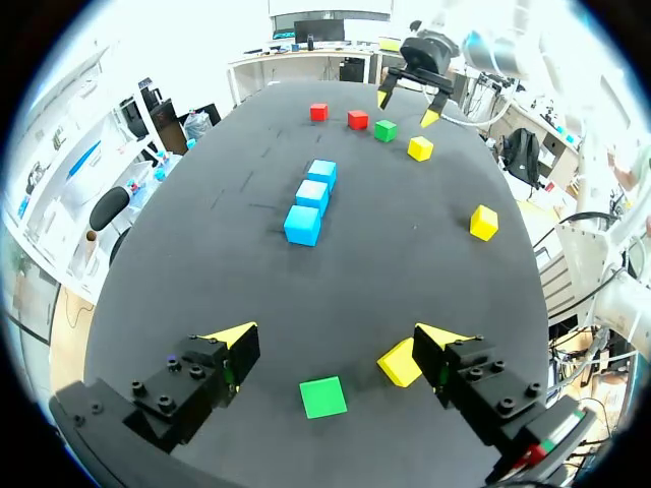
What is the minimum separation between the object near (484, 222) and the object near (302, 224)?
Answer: ~19 centimeters
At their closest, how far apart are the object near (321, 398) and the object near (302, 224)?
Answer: ~13 centimeters
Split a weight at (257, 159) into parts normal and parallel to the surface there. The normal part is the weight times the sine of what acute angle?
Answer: ~90°
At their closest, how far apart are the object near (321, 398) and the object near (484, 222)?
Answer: ~23 centimeters
